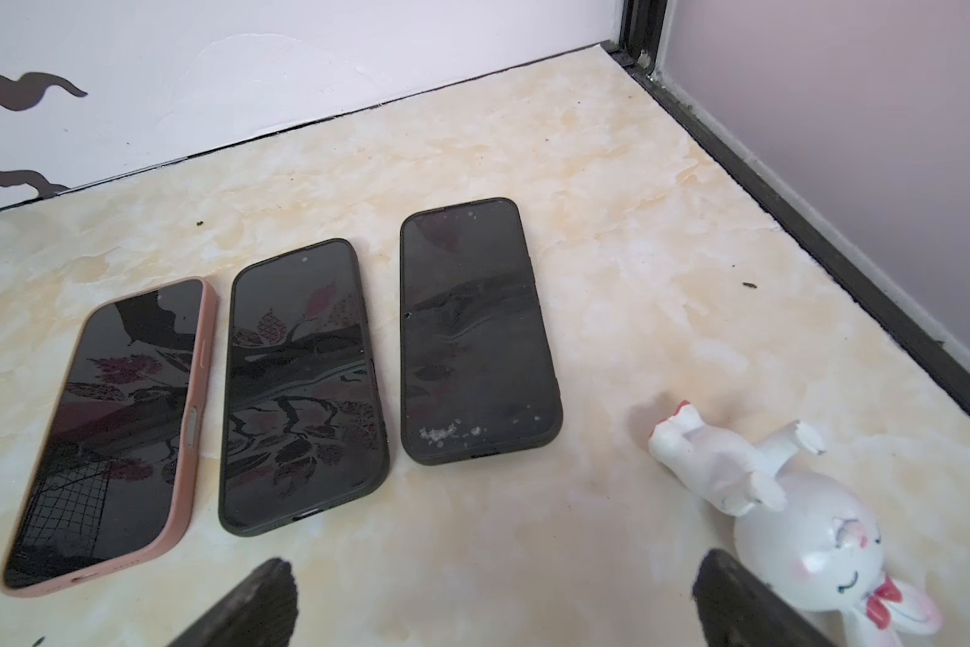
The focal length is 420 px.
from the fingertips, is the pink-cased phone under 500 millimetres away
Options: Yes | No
Yes
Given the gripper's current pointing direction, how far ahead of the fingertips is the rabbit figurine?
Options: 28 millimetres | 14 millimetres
28 millimetres
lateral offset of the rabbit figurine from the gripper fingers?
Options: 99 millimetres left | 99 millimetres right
99 millimetres right
